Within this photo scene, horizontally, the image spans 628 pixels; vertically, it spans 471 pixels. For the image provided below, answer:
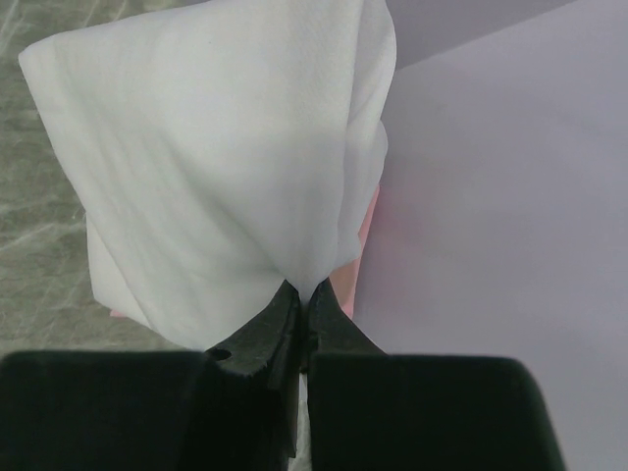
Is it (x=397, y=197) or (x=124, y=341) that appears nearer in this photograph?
(x=124, y=341)

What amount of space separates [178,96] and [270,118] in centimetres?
4.7

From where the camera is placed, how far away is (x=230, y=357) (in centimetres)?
7.0

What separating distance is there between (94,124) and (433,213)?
32.7cm

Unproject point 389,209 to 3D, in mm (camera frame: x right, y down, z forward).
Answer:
(83, -30, 476)

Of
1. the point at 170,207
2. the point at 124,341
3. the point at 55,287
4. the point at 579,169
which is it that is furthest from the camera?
the point at 124,341

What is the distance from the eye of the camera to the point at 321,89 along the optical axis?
0.499 feet

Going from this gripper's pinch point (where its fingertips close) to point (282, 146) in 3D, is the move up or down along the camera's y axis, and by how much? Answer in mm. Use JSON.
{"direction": "up", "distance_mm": 53}

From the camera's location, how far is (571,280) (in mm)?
302

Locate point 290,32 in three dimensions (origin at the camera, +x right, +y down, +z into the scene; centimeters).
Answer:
(-1.2, -8.1, 15.5)

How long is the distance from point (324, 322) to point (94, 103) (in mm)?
181

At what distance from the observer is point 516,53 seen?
35.2 cm

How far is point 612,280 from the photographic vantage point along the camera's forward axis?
0.28 m

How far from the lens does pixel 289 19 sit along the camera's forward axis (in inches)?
6.08

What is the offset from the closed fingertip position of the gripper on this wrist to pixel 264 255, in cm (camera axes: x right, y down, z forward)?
(-1.9, -0.9, 1.3)

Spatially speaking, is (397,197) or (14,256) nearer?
(14,256)

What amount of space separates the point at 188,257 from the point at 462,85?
34.2cm

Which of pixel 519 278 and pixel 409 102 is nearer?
pixel 519 278

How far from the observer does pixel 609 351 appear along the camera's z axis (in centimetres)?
27.9

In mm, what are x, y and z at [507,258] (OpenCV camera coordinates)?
(168, 23, 347)

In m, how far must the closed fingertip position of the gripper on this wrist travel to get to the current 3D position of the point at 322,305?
0.04

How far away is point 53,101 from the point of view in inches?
8.38

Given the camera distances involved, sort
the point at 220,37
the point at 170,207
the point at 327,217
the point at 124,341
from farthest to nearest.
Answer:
the point at 124,341 > the point at 170,207 > the point at 220,37 > the point at 327,217

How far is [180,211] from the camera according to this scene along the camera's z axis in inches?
7.24

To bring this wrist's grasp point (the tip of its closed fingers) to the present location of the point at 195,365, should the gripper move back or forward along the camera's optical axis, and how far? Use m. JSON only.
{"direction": "back", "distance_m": 0.116}

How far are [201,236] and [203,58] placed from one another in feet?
0.26
